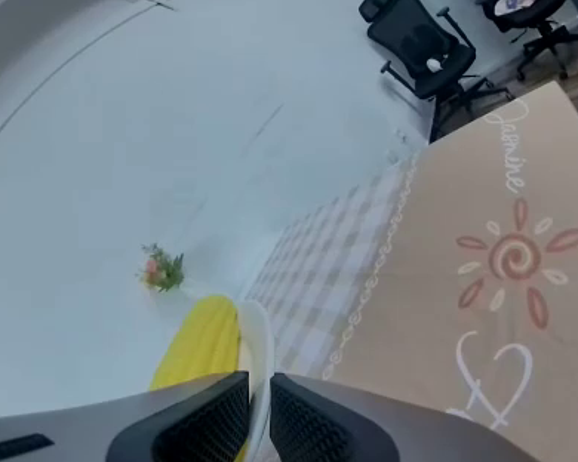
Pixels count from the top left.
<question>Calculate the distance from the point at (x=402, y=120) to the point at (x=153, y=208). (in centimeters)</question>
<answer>Roughly 172.1 centimeters in a straight line.</answer>
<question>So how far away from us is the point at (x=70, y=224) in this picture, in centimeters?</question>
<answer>70.2 centimeters, roughly.</answer>
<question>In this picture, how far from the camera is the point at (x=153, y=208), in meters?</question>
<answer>0.828 meters or so.</answer>
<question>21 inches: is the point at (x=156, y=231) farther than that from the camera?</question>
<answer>Yep.</answer>
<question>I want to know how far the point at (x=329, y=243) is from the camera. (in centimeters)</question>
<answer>Around 42.0 centimeters.</answer>
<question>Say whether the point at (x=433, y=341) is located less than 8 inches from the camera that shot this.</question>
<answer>Yep.</answer>
